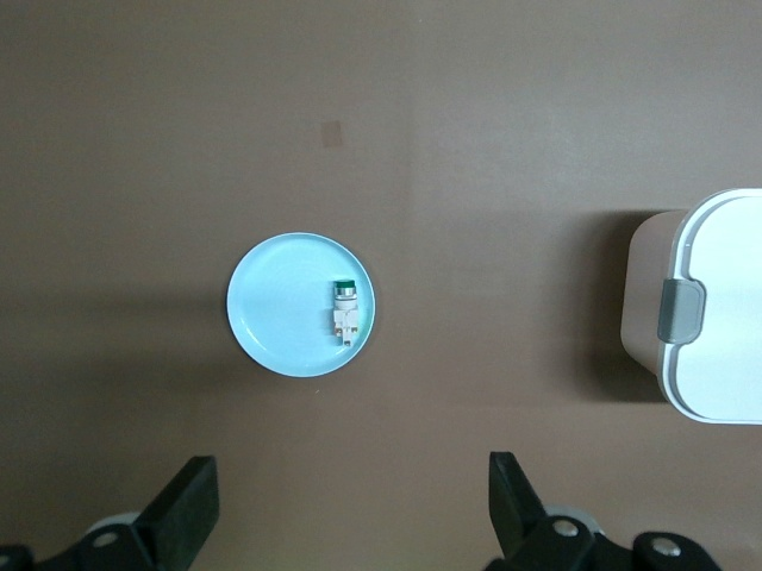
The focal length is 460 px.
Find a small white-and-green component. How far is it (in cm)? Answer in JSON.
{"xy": [342, 313], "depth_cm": 56.4}
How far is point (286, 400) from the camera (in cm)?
61.5
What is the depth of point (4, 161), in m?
0.559
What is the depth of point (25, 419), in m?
0.611
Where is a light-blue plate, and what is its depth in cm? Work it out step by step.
Position in the image: (268, 327)
Edges: (226, 305), (375, 305)
Size in pixels = 375 - 226 = 149 px
Real size ≈ 18.8 cm
Distance = focal length * real size / size in pixels = 460 * 18.8 / 149 = 58.0 cm
